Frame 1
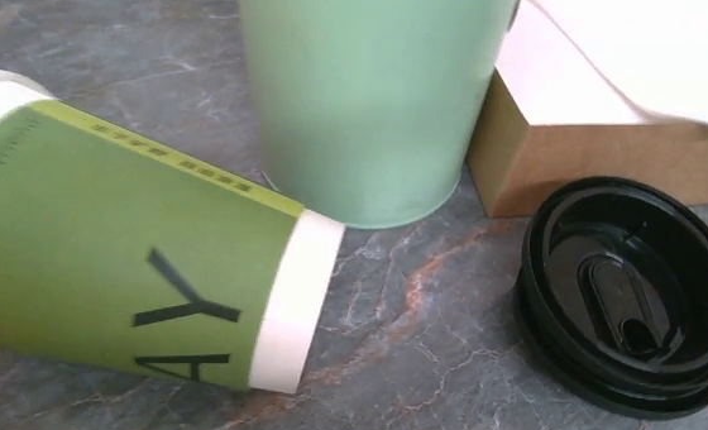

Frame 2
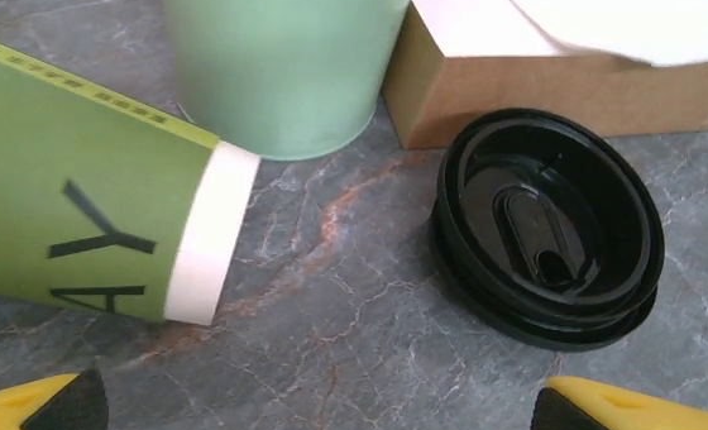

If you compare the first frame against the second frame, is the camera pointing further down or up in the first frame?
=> up
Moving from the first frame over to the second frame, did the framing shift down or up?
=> down
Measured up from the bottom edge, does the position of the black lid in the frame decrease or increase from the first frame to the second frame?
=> increase
